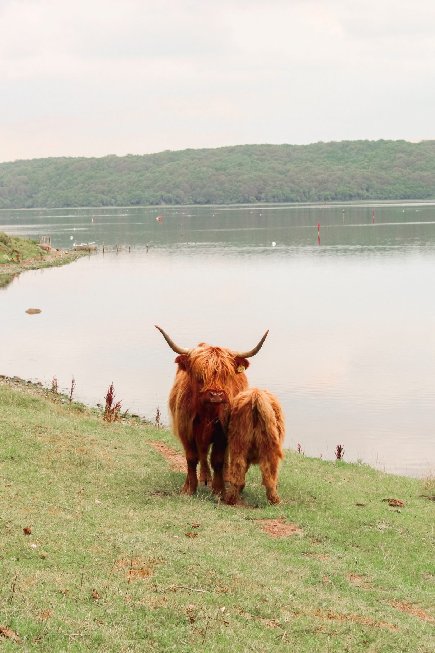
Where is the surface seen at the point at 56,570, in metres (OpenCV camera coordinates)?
(-1.31, 1.99, 6.16)

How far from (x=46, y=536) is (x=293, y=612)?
2447 mm

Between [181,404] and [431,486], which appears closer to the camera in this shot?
[181,404]

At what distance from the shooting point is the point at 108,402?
52.9 feet

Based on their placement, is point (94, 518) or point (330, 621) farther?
point (94, 518)

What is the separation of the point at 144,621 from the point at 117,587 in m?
0.66

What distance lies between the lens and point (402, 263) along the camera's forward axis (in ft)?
198

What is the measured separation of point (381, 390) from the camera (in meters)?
21.5

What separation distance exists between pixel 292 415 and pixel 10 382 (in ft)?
26.4

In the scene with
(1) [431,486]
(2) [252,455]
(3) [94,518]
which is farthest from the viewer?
(1) [431,486]

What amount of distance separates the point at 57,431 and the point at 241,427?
3928 millimetres

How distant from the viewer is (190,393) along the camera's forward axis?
31.7ft

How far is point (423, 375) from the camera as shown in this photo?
2339 cm

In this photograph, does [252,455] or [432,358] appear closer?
[252,455]

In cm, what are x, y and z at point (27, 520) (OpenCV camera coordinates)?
(-186, 189, 740)

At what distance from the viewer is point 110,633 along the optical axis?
4.92m

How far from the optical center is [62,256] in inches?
2796

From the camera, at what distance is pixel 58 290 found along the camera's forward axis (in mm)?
48703

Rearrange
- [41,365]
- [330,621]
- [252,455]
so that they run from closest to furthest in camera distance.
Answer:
[330,621] → [252,455] → [41,365]

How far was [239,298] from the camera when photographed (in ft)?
143

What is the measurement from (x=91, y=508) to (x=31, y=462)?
1.95m

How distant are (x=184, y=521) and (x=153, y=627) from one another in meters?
3.15

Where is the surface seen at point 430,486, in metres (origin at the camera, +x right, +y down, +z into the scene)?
(3.23, 2.44, 11.54)
